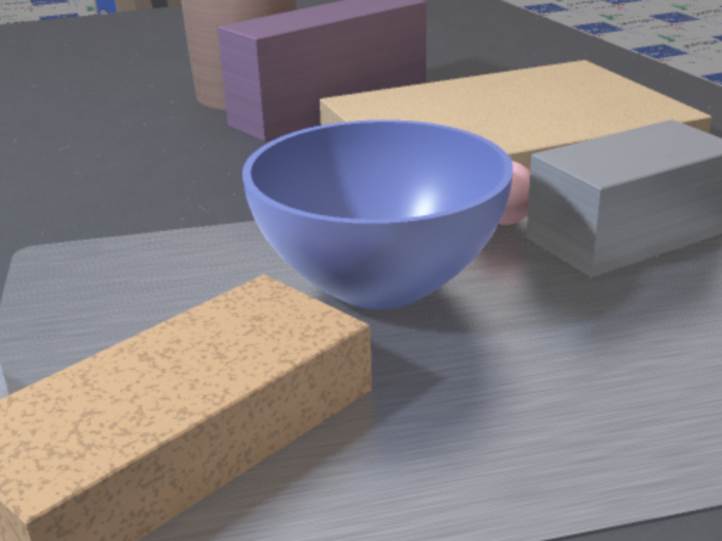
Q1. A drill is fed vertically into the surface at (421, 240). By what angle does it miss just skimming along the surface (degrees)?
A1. About 10 degrees

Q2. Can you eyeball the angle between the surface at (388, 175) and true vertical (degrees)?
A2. About 27 degrees

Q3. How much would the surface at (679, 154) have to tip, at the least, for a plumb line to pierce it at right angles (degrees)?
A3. About 0 degrees

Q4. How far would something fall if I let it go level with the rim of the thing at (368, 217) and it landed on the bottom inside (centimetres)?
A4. About 6 centimetres

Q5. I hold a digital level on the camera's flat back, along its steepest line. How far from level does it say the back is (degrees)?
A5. About 62 degrees

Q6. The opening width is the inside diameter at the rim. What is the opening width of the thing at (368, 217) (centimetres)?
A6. About 12 centimetres

